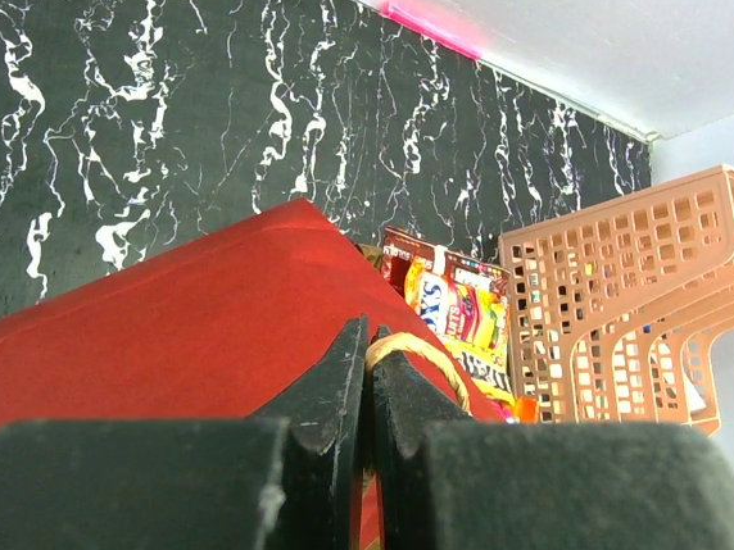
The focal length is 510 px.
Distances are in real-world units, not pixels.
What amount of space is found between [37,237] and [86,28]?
0.624ft

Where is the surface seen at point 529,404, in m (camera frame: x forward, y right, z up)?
(0.498, 0.161, -0.129)

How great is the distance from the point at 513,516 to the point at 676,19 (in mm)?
819

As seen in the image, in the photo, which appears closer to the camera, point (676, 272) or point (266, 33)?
point (676, 272)

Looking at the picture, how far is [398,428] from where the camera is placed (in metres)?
0.072

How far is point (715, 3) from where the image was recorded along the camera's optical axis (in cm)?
62.1

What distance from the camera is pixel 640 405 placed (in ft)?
2.173

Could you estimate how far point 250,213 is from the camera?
0.483 m

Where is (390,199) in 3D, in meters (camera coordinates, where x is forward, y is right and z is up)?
(0.575, 0.027, 0.087)

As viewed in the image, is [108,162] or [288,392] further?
[108,162]

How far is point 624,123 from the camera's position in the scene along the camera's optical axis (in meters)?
0.875

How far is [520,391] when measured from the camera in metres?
0.615

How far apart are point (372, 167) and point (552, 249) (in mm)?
231

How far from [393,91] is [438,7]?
13.7cm

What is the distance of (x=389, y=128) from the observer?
23.29 inches

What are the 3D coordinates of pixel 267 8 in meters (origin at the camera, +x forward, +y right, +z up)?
(0.531, -0.106, 0.286)

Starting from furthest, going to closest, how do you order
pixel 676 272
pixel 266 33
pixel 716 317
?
pixel 716 317 > pixel 266 33 > pixel 676 272

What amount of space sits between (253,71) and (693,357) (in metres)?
0.714

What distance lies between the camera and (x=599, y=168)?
0.814 m

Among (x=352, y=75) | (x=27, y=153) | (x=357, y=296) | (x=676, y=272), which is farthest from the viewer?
(x=352, y=75)

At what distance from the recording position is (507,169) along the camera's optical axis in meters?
0.691

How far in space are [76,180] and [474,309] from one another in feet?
1.236

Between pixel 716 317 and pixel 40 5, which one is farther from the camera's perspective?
pixel 716 317
